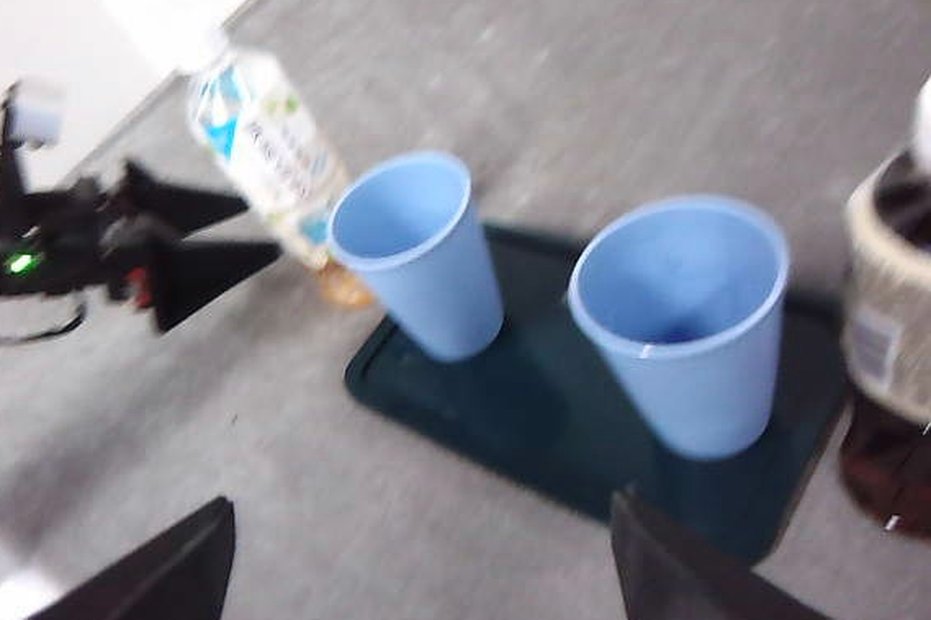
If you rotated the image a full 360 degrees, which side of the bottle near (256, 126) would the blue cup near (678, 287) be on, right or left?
Right.
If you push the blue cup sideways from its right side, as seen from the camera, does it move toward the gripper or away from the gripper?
Toward the gripper.
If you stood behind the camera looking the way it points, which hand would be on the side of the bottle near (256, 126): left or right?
Left.
